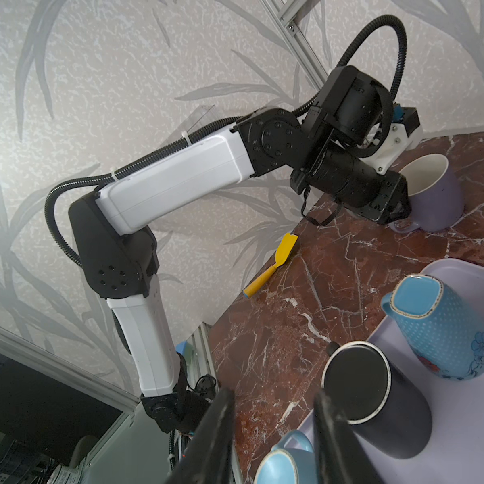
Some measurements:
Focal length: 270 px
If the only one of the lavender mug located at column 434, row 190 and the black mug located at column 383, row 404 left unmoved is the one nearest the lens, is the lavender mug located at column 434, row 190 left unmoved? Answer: no
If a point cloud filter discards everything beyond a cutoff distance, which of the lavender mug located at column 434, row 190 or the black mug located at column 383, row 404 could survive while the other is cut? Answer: the black mug
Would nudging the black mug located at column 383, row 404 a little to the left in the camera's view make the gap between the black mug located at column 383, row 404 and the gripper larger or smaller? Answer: smaller
